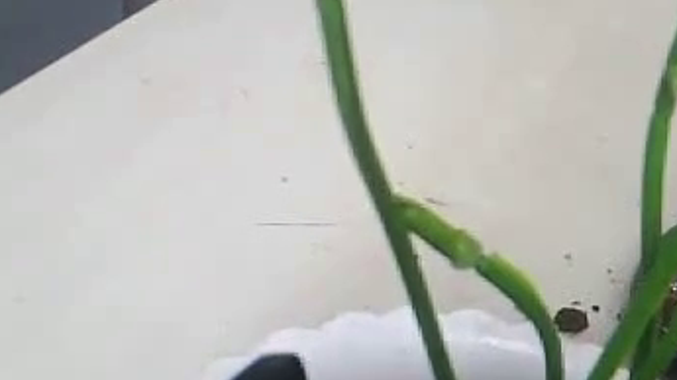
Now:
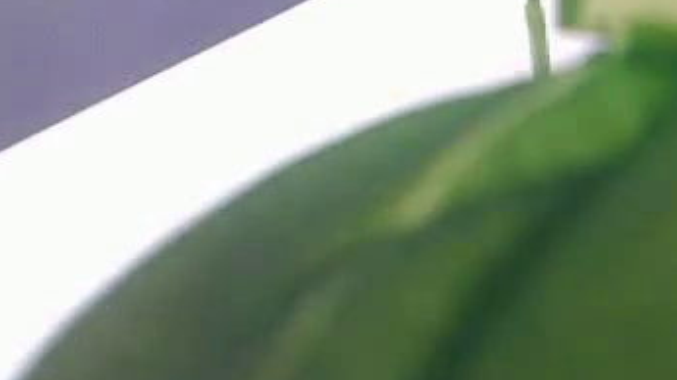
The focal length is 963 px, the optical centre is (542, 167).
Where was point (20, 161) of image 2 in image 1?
out of view
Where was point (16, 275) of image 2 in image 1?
out of view
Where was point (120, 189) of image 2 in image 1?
out of view
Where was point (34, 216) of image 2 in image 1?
out of view
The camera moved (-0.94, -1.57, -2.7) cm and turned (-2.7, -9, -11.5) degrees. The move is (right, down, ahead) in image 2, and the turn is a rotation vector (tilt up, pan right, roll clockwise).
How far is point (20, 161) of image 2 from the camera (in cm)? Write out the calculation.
Same point in image 1: out of view, so can't triangulate
Estimated depth ≈ 33.5 cm
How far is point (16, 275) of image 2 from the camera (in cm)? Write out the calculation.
Same point in image 1: out of view, so can't triangulate
Estimated depth ≈ 29.9 cm
